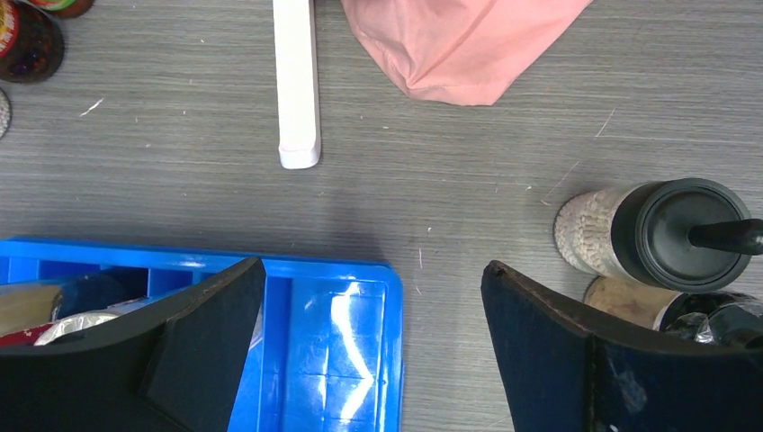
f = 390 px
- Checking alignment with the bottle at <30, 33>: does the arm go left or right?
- Relative to the gripper, the bottle at <30, 33> is on the left.
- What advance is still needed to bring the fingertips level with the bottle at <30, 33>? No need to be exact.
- The remaining forward travel before the fingers are even with the bottle at <30, 33> is 23 cm.
